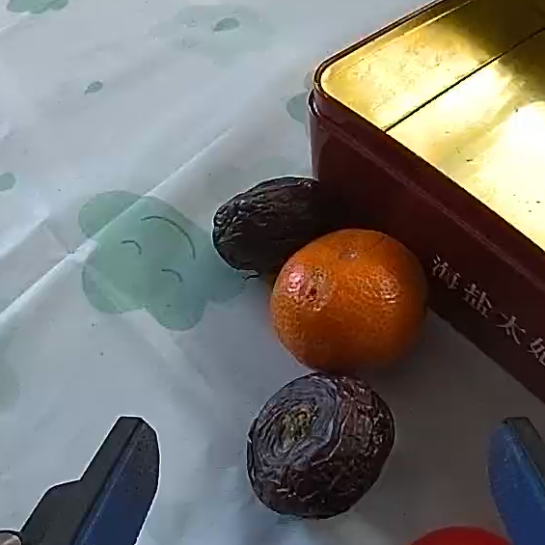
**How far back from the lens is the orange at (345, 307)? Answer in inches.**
5.6 in

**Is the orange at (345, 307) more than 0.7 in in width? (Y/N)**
Y

